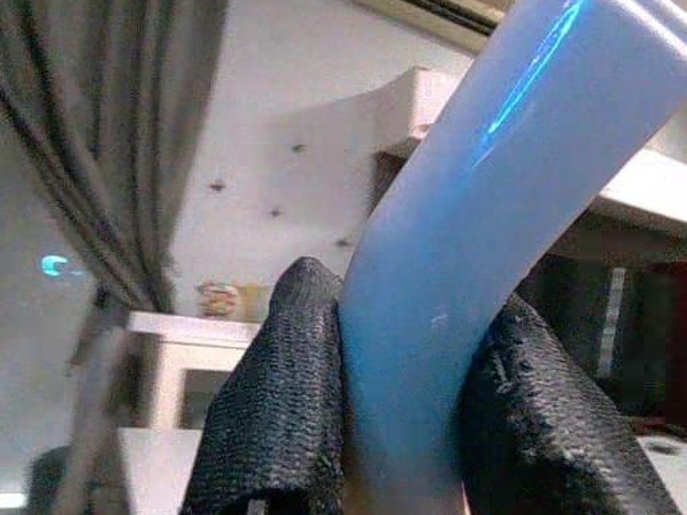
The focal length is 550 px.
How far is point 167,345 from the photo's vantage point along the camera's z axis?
1076 mm

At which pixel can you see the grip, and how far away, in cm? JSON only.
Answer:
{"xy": [505, 197], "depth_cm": 6.8}

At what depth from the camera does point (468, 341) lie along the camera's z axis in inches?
2.86

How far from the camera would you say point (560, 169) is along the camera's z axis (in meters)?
0.068

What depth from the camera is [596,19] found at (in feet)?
0.207

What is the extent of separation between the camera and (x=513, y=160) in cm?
6.7

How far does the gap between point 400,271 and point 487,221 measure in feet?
0.042

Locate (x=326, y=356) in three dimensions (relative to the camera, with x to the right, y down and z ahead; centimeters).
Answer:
(-0.2, 1.3, 6.9)

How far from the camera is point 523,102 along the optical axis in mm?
66

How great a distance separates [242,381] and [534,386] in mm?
34

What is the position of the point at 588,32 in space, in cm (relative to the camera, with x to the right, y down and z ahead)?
(2.9, -2.7, 6.3)

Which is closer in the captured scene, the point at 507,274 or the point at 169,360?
the point at 507,274

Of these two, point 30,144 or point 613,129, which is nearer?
point 613,129

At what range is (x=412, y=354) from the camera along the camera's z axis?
0.238 ft

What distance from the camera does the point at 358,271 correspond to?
2.97 inches
